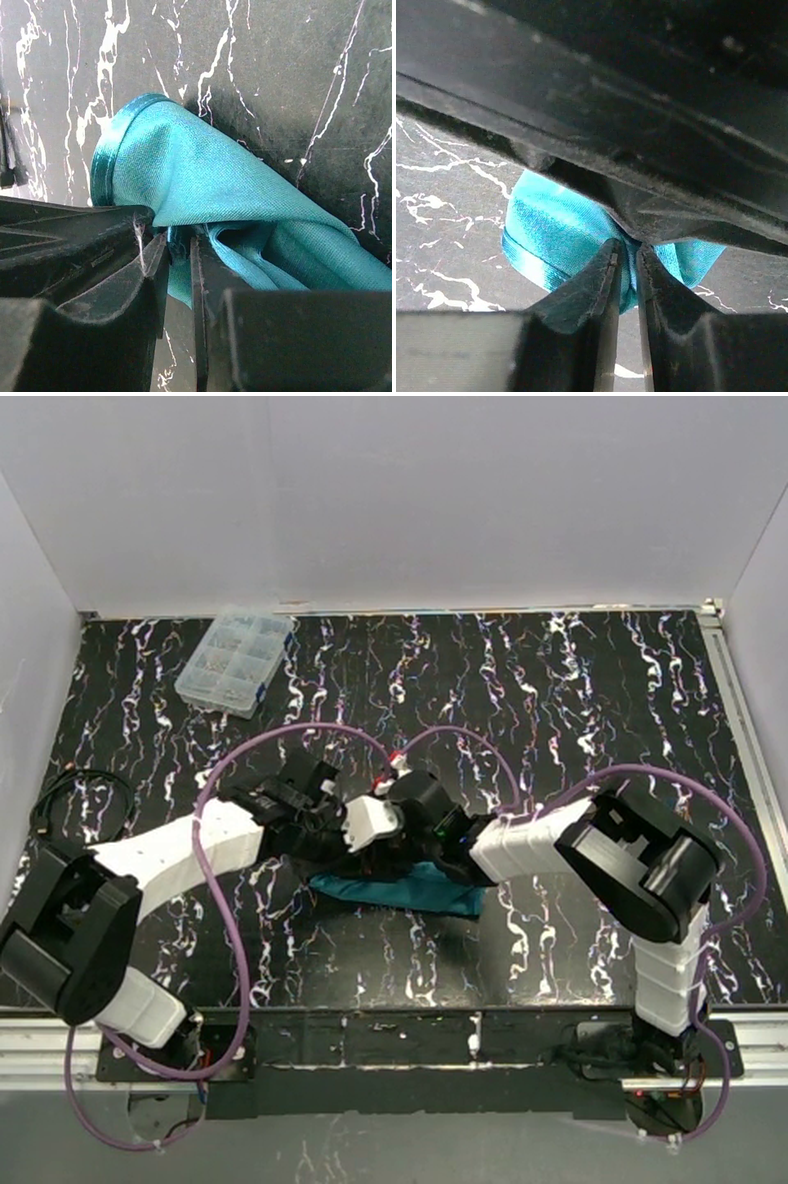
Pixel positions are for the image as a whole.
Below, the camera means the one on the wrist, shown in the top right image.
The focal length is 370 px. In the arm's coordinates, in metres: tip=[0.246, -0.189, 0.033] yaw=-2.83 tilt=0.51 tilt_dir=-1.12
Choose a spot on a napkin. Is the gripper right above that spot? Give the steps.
Napkin: pixel (551, 231)
Spot straight below the gripper: (631, 226)
Offset right in the image: about -0.029 m
Offset up in the image: about 0.009 m
Image right, in the arm's axes = (cos(yaw), sin(yaw)) = (cos(-2.83), sin(-2.83)) = (-0.952, -0.307)
Image up, in the arm's axes = (-sin(yaw), cos(yaw)) = (0.307, -0.952)
Move = offset right * image right + offset up * image up = -0.029 * (-0.952, -0.307) + 0.009 * (0.307, -0.952) = (0.030, 0.000) m
New position = tip + move = (0.246, -0.189) + (0.030, 0.000) = (0.276, -0.189) m
Length of the move = sqrt(0.030^2 + 0.000^2) = 0.030 m
Lined up (within 0.02 m)? 0.030 >= 0.02, so no
